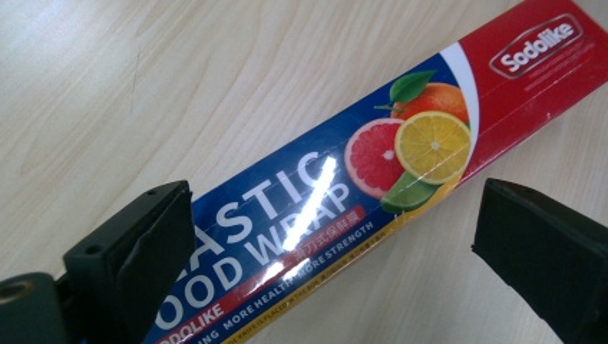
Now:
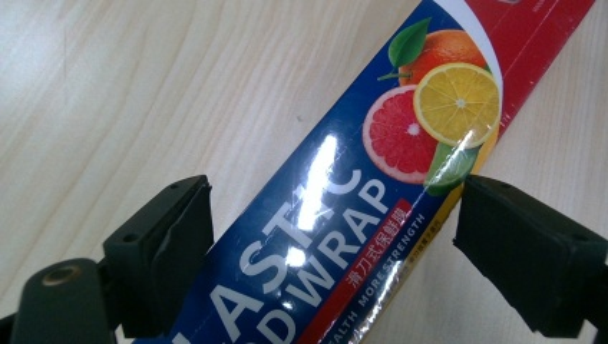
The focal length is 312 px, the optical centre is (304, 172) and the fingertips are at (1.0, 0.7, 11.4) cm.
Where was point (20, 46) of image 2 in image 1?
[100, 56]
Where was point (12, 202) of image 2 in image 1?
[73, 194]
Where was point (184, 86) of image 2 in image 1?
[235, 113]
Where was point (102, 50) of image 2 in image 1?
[168, 70]
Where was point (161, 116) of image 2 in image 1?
[211, 137]
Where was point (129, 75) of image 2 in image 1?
[189, 95]
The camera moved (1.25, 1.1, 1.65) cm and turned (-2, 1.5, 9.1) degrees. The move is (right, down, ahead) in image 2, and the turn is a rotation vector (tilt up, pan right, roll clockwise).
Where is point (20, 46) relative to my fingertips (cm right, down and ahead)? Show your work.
Match in image 1: (100, 56)
Lens distortion: small
With the camera's turn undone = (100, 56) rotated by (2, -1.5, -9.1) degrees = (68, 77)
Parallax in x = 68 - 20 = 48 px
Pixels from centre = 68 - 304 = -236 px
Depth = (focal length × move right - pixels from centre × move ahead) / parallax = (312 × 1.25 - (-236) × 1.65) / 48 = (390 - (-389.4)) / 48 = 779.4 / 48 = 16.2 cm
Right of the camera = (x - centre x) × depth / focal length = (20 - 304) × 16.2 / 312 = -14.7 cm
Down from the camera = (y - centre y) × depth / focal length = (46 - 172) × 16.2 / 312 = -6.5 cm
Offset = (right, down, depth) - fingertips = (-14.7, -6.5, 16.2) - (1.0, 0.7, 11.4) = (-15.7, -7.2, 4.8) cm
If I closed now, would that point be between the fingertips? no
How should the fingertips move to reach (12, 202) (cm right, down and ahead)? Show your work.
Match in image 1: (73, 194)
Lens distortion: small
With the camera's turn undone = (73, 194) rotated by (2, -1.5, -9.1) degrees = (67, 221)
Parallax in x = 67 - 12 = 55 px
Pixels from centre = 67 - 304 = -237 px
Depth = (focal length × move right - pixels from centre × move ahead) / parallax = (312 × 1.25 - (-237) × 1.65) / 55 = (390 - (-391.05)) / 55 = 781.05 / 55 = 14.2 cm
Right of the camera = (x - centre x) × depth / focal length = (12 - 304) × 14.2 / 312 = -13.3 cm
Down from the camera = (y - centre y) × depth / focal length = (202 - 172) × 14.2 / 312 = 1.4 cm
Offset = (right, down, depth) - fingertips = (-13.3, 1.4, 14.2) - (1.0, 0.7, 11.4) = (-14.3, 0.7, 2.8) cm
If I closed now, would that point be between the fingertips? no
